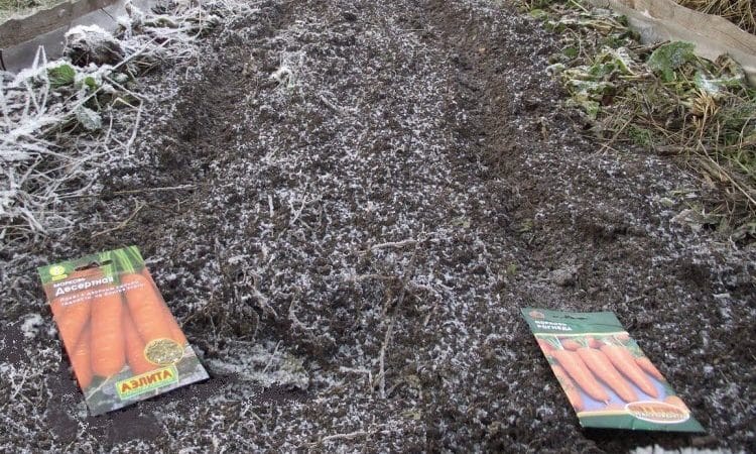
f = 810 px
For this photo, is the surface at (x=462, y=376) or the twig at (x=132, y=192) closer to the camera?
The closer one is the surface at (x=462, y=376).
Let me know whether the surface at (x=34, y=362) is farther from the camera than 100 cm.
No
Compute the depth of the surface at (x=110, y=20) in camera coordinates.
The surface at (x=110, y=20) sits about 110.9 cm away.
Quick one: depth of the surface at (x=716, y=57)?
It's about 104.8 cm away.
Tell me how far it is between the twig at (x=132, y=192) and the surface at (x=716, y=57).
Around 74.5 cm, point to point.
